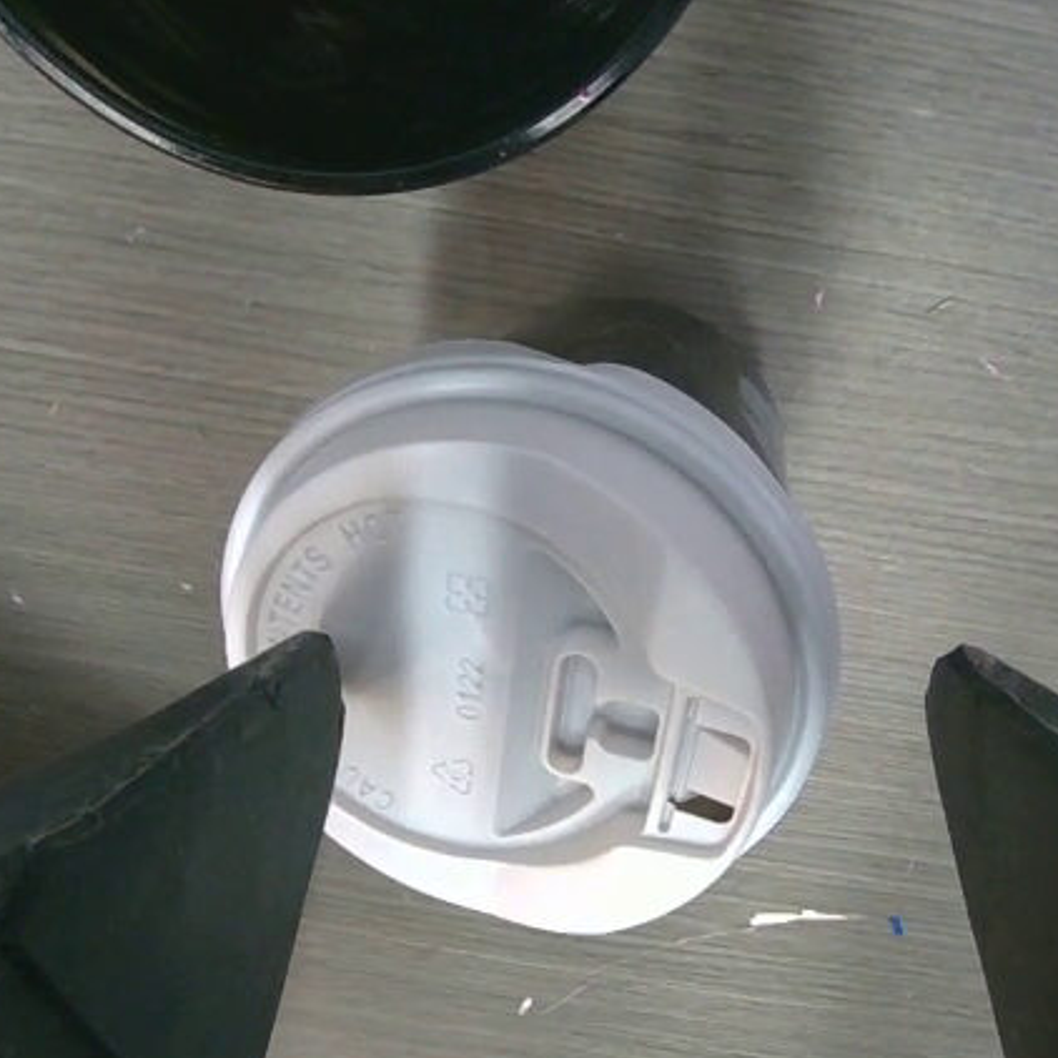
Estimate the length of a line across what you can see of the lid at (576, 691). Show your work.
True size ≈ 8.6 cm
Edge pixels: (386, 368), (696, 896)
Size in pixels = √((696 - 386)² + (896 - 368)²) = 612 px
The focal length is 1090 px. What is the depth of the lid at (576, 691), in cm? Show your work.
Distance from the camera = focal length · true size / size in pixels = 1090 · 8.6 / 612 = 15.3 cm
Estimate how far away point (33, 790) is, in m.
0.090
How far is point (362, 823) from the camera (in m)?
0.158
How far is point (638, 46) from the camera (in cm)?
11.0
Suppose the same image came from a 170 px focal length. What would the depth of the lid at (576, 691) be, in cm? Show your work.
Distance from the camera = focal length · true size / size in pixels = 170 · 8.6 / 612 = 2.4 cm
